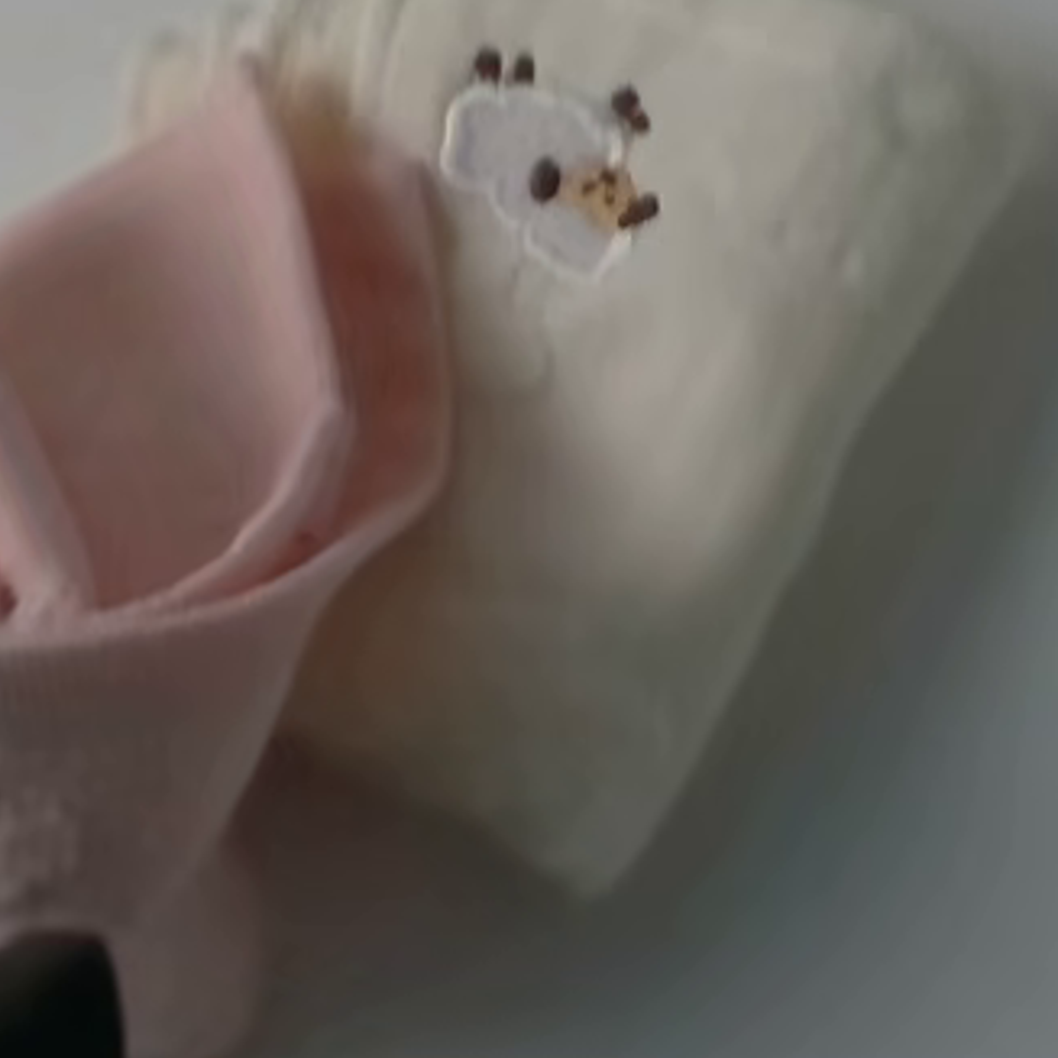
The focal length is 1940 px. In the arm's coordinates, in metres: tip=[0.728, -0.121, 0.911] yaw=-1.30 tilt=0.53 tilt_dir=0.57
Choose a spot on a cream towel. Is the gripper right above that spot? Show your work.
Cream towel: pixel (719, 351)
Spot straight below the gripper: (1052, 825)
Offset right in the picture ~ -0.047 m
Offset up in the picture ~ 0.071 m
Picture right, in the arm's axes = (cos(yaw), sin(yaw)) = (cos(-1.30), sin(-1.30)) = (0.267, -0.964)
Picture up, in the arm's axes = (-sin(yaw), cos(yaw)) = (0.964, 0.267)
Move = offset right * picture right + offset up * picture up = -0.047 * (0.267, -0.964) + 0.071 * (0.964, 0.267) = (0.056, 0.064) m
Goal = tip + move = (0.728, -0.121) + (0.056, 0.064) = (0.784, -0.057) m
Length of the move = sqrt(0.056**2 + 0.064**2) = 0.085 m
Lined up (within 0.02 m)? 0.085 >= 0.02, so no
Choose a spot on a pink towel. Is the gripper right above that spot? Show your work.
Pink towel: pixel (140, 448)
Spot straight below the gripper: (1052, 825)
Offset right in the picture ~ -0.131 m
Offset up in the picture ~ 0.057 m
Picture right, in the arm's axes = (cos(yaw), sin(yaw)) = (cos(-1.30), sin(-1.30)) = (0.267, -0.964)
Picture up, in the arm's axes = (-sin(yaw), cos(yaw)) = (0.964, 0.267)
Move = offset right * picture right + offset up * picture up = -0.131 * (0.267, -0.964) + 0.057 * (0.964, 0.267) = (0.020, 0.142) m
Goal = tip + move = (0.728, -0.121) + (0.020, 0.142) = (0.748, 0.021) m
Length of the move = sqrt(0.020**2 + 0.142**2) = 0.143 m
Lined up (within 0.02 m)? 0.143 >= 0.02, so no
